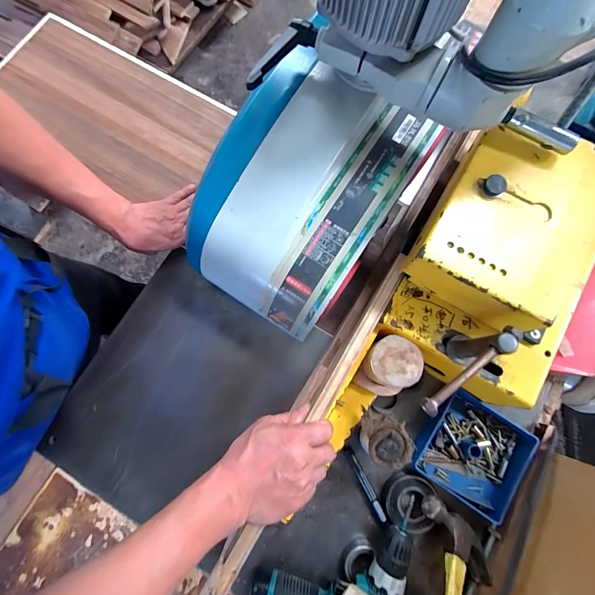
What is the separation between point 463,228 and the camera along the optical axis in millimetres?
349

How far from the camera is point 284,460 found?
341 millimetres

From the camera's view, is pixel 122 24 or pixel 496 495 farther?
pixel 122 24

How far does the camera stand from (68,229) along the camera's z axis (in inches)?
58.05

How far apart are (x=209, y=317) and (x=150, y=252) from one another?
14.7 centimetres

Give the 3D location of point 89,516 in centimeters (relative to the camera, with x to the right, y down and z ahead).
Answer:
(-31.7, 33.4, 49.4)

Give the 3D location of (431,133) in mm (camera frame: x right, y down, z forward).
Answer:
(182, -222, 439)

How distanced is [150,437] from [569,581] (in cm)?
58.2

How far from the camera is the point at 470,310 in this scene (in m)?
0.40

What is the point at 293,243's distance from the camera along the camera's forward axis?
1.360 feet

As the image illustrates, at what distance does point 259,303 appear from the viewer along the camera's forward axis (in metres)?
0.46

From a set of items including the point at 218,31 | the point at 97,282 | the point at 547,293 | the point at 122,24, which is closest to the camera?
the point at 547,293

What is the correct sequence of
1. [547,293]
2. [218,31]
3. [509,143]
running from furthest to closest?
[218,31]
[509,143]
[547,293]

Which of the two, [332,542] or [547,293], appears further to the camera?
[332,542]

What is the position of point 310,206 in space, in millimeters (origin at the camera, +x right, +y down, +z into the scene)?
(17, -117, 416)

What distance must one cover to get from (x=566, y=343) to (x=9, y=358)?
25.92 inches

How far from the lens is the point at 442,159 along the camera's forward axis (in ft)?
1.72

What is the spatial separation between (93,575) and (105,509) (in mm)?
289

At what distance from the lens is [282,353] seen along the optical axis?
20.91 inches

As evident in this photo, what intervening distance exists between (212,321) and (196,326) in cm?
2.7

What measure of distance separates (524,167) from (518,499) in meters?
0.46

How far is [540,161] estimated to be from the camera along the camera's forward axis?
0.37 meters

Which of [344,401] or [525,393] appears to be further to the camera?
[344,401]
